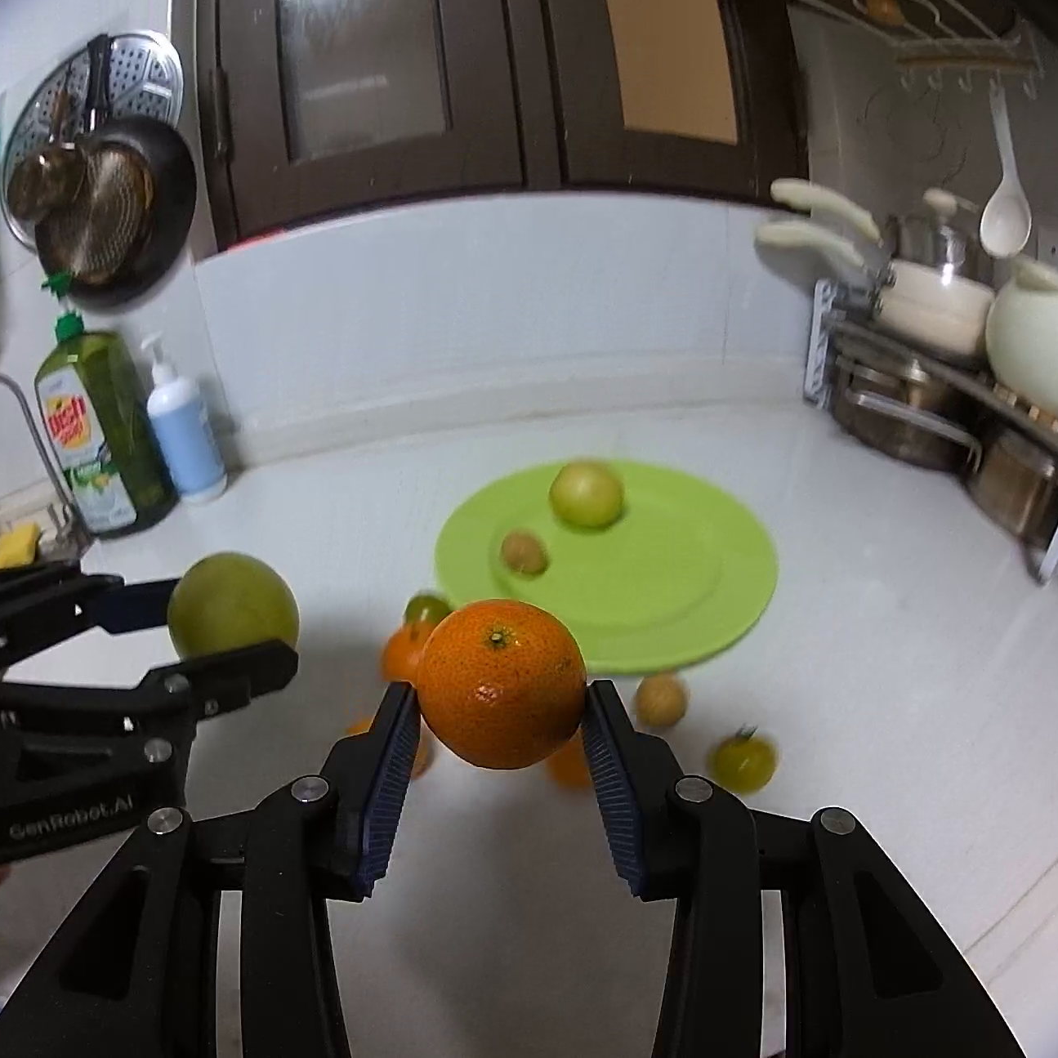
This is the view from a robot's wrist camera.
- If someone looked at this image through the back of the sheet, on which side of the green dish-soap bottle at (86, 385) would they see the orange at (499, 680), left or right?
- left
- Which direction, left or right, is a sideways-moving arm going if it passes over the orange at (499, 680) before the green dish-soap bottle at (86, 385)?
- left
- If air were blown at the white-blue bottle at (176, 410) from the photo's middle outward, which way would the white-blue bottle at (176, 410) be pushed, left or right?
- left
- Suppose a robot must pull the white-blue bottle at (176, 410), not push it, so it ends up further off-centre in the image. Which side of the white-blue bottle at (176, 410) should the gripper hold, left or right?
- left
